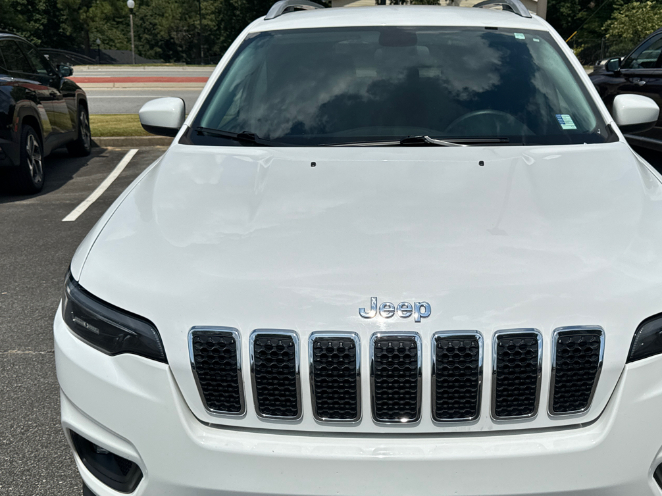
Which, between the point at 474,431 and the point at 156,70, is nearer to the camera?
the point at 474,431

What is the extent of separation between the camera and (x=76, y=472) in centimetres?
311

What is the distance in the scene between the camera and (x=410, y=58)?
3.54 m

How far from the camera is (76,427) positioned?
7.33 ft

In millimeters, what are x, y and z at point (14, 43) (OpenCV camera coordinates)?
(-3667, -2373, 9671)

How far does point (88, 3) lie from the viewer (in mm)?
66800

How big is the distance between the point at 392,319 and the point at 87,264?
3.21 ft

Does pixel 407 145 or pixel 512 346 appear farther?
pixel 407 145

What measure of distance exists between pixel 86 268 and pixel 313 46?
1.77 metres

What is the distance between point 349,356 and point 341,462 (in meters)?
0.25

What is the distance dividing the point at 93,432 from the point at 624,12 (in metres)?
49.7

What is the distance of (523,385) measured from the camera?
6.17 ft

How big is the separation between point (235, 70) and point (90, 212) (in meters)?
4.76

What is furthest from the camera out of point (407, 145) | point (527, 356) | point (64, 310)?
point (407, 145)

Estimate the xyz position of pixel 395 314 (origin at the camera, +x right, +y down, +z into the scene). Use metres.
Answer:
(0.16, 0.16, 1.92)

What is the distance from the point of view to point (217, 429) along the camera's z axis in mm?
1982

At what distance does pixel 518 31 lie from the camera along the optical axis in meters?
3.76

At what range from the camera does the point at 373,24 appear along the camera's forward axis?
12.3ft

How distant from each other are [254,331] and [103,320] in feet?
1.52

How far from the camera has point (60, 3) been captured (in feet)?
207

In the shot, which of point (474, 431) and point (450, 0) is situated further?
point (450, 0)

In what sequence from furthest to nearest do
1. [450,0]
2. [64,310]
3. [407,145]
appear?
[450,0], [407,145], [64,310]

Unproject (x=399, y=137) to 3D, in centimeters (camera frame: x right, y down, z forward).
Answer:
(27, -44, 315)
